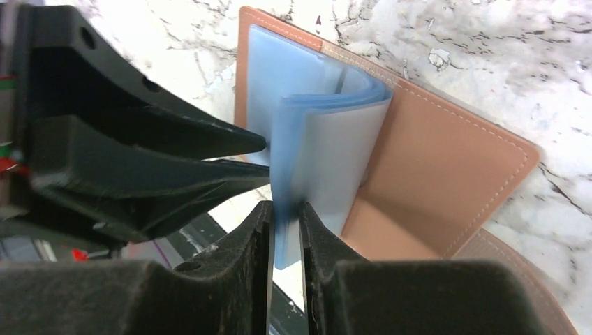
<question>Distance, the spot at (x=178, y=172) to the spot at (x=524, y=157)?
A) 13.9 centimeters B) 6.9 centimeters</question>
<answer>A) 13.9 centimeters</answer>
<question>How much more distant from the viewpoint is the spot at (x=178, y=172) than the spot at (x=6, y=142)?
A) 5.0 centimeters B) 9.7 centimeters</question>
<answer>A) 5.0 centimeters</answer>
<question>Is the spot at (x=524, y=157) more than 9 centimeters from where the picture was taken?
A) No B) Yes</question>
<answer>B) Yes</answer>
